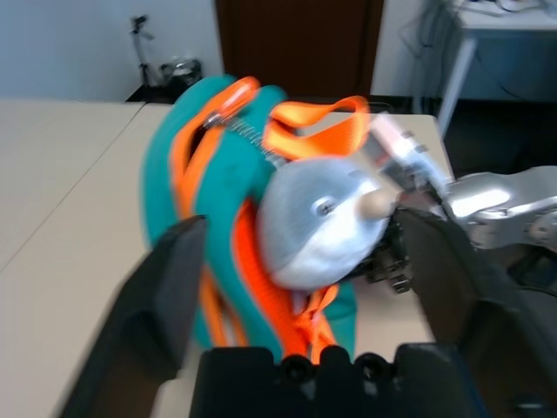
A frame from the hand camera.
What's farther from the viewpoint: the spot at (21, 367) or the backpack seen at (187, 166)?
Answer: the spot at (21, 367)
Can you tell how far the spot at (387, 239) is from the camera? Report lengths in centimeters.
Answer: roughly 25.8 centimeters
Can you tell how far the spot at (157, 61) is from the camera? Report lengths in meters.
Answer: roughly 2.270 meters
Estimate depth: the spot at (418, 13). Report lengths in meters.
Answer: roughly 1.828 meters
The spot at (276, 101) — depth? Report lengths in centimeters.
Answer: roughly 24.1 centimeters
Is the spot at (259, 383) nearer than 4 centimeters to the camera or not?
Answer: no
